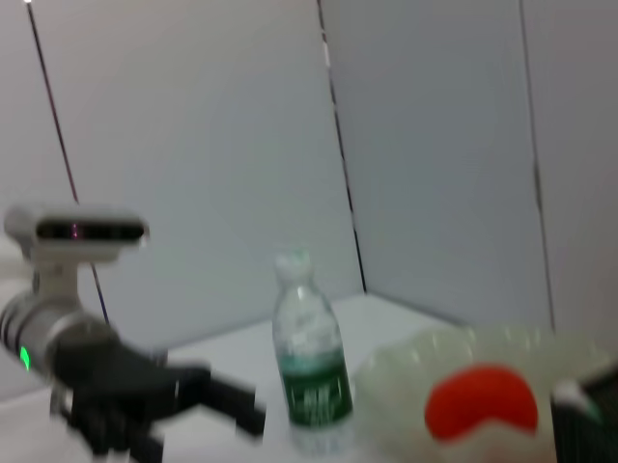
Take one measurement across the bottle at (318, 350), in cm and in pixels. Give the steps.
True size ≈ 5.6 cm
Edge pixels: (277, 358), (342, 347)
Size in the image = sqrt((342 - 277)^2 + (358 - 347)^2) = 66 px
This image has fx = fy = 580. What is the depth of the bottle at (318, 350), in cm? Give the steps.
Distance from the camera = focal length * true size / size in the image = 580 * 5.6 / 66 = 49.2 cm
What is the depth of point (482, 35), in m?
0.605
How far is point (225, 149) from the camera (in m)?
0.857
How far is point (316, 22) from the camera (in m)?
0.886
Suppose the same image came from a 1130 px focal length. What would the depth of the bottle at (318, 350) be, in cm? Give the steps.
Distance from the camera = focal length * true size / size in the image = 1130 * 5.6 / 66 = 95.9 cm
